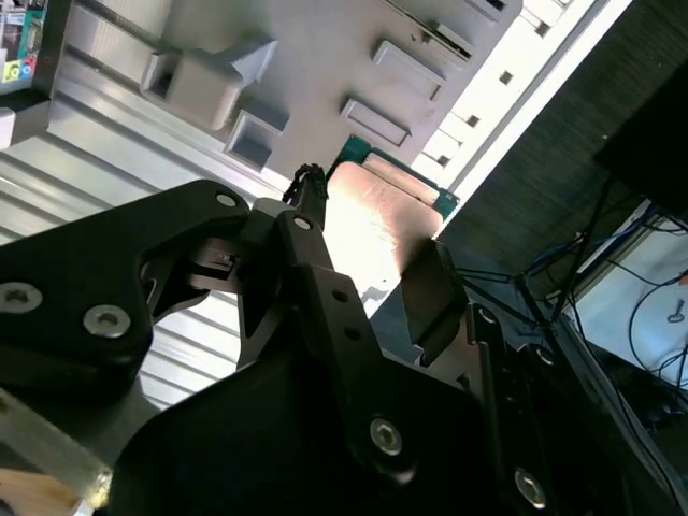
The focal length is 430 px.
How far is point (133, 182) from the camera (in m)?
0.382
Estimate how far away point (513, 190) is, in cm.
124.6
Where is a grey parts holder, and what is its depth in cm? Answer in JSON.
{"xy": [197, 85], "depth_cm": 19.9}
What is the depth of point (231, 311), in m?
0.457
